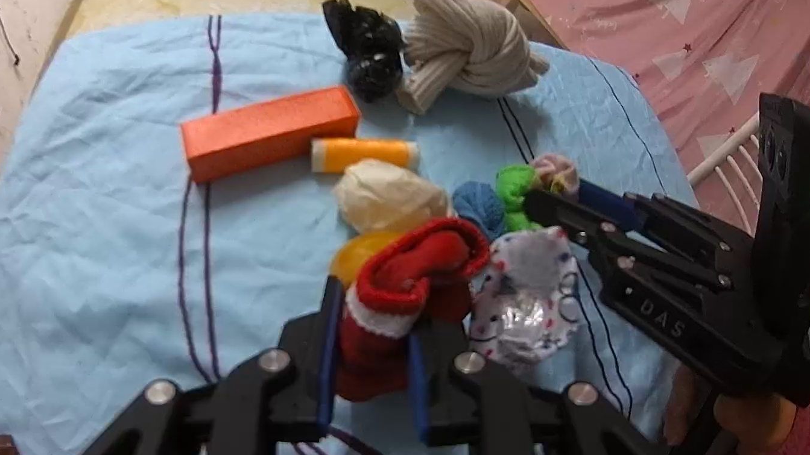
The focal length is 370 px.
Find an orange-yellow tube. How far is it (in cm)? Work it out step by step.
Pixel: (333, 155)
Edges: (311, 155), (419, 155)
Size in pixels = 419 - 311 = 108 px
Actual size ≈ 5.7 cm
Distance = focal length × actual size / size in pixels = 370 × 5.7 / 108 = 19.5 cm
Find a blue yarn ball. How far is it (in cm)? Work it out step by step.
Pixel: (477, 201)
Edges: (458, 187), (504, 225)
Size in pixels = √((504 - 458)² + (225 - 187)²) = 60 px
Actual size ≈ 3.0 cm
Distance = focal length × actual size / size in pixels = 370 × 3.0 / 60 = 18.5 cm
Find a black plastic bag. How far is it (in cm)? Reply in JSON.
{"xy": [366, 35], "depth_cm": 20.0}
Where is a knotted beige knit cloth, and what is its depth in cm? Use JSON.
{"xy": [463, 40], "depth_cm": 20.2}
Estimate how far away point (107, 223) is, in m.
0.153
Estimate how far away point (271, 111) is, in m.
0.178
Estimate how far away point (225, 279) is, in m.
0.155
